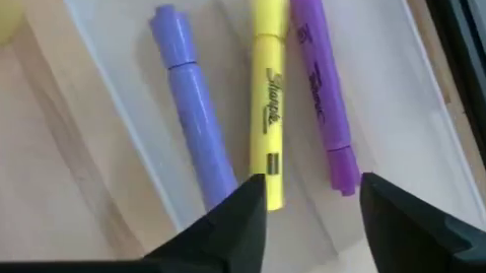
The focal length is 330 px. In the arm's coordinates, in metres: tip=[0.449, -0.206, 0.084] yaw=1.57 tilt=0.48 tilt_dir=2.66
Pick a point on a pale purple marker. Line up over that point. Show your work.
Pale purple marker: at (308, 18)
Spot straight below the gripper: (274, 177)
Error right in the picture ≈ 0.018 m
Error up in the picture ≈ 0.089 m
Picture right, in the arm's axes = (cos(yaw), sin(yaw)) = (cos(1.57), sin(1.57)) = (0.001, 1.000)
Picture up, in the arm's axes = (-sin(yaw), cos(yaw)) = (-1.000, 0.001)
Move = error right · picture right + error up · picture up = 0.018 · (0.001, 1.000) + 0.089 · (-1.000, 0.001) = (-0.089, 0.018) m
New position = tip + move = (0.449, -0.206) + (-0.089, 0.018) = (0.360, -0.188) m
Length of the move = √((-0.089)² + 0.018²) = 0.091 m
Lined up already (within 0.02 m)? 0.091 ≥ 0.02, so no
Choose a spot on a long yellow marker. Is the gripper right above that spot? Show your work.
Long yellow marker: at (271, 0)
Spot straight below the gripper: (274, 177)
Error right in the picture ≈ -0.004 m
Error up in the picture ≈ 0.097 m
Picture right, in the arm's axes = (cos(yaw), sin(yaw)) = (cos(1.57), sin(1.57)) = (0.001, 1.000)
Picture up, in the arm's axes = (-sin(yaw), cos(yaw)) = (-1.000, 0.001)
Move = error right · picture right + error up · picture up = -0.004 · (0.001, 1.000) + 0.097 · (-1.000, 0.001) = (-0.097, -0.004) m
New position = tip + move = (0.449, -0.206) + (-0.097, -0.004) = (0.352, -0.210) m
Length of the move = √((-0.097)² + (-0.004)²) = 0.097 m
Lined up (within 0.02 m)? 0.097 ≥ 0.02, so no
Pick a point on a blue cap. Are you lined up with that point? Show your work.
Blue cap: at (169, 21)
Spot straight below the gripper: (274, 177)
Error right in the picture ≈ -0.056 m
Error up in the picture ≈ 0.078 m
Picture right, in the arm's axes = (cos(yaw), sin(yaw)) = (cos(1.57), sin(1.57)) = (0.001, 1.000)
Picture up, in the arm's axes = (-sin(yaw), cos(yaw)) = (-1.000, 0.001)
Move = error right · picture right + error up · picture up = -0.056 · (0.001, 1.000) + 0.078 · (-1.000, 0.001) = (-0.078, -0.056) m
New position = tip + move = (0.449, -0.206) + (-0.078, -0.056) = (0.371, -0.262) m
Length of the move = √((-0.078)² + (-0.056)²) = 0.096 m
Lined up (within 0.02 m)? 0.096 ≥ 0.02, so no
